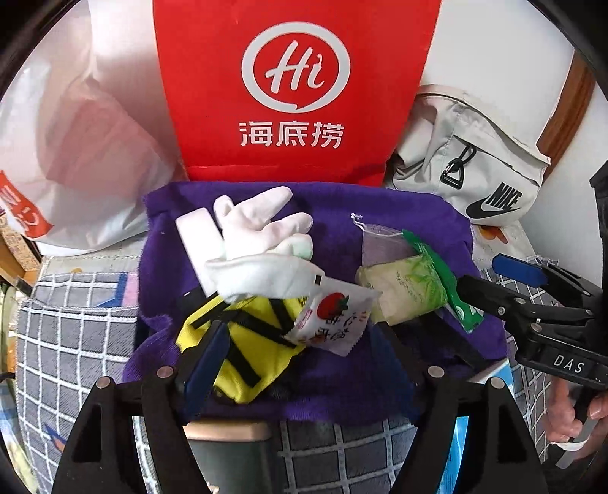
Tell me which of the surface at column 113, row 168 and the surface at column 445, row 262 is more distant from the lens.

That's the surface at column 445, row 262.

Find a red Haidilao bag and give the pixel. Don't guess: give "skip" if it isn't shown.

column 296, row 87

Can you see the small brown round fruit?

No.

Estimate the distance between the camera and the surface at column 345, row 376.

170 mm from the camera.

